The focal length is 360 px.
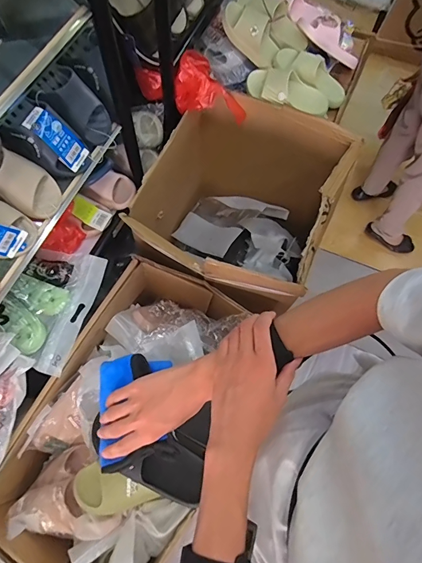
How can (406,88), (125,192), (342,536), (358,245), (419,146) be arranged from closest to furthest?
(342,536), (125,192), (419,146), (406,88), (358,245)

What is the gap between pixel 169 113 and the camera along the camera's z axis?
1.033 metres

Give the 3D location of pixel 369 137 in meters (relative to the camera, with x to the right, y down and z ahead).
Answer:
(0.936, -0.851, 2.125)

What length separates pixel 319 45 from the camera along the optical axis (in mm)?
1060

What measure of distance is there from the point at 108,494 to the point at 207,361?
0.552m

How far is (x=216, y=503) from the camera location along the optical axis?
376 mm

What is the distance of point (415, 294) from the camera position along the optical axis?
0.378 meters

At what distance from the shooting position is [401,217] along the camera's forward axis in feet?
5.224

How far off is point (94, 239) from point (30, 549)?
710 millimetres

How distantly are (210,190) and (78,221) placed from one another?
608 mm

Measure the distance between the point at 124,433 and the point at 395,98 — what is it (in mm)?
1773

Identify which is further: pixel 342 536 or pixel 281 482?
pixel 281 482

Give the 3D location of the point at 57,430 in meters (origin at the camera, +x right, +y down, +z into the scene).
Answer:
(-0.377, 0.364, 0.894)

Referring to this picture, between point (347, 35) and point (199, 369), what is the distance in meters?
1.226

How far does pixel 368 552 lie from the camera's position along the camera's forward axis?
0.265 metres

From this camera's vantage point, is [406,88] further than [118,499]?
Yes

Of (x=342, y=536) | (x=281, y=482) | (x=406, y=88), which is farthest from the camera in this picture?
(x=406, y=88)

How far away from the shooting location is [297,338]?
18.25 inches

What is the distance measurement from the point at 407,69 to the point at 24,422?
275.4 cm

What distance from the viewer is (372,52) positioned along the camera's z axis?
7.367 ft

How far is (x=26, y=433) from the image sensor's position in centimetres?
84.0

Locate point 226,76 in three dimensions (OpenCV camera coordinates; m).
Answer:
(0.043, -0.583, 1.014)

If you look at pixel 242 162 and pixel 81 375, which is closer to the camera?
pixel 81 375
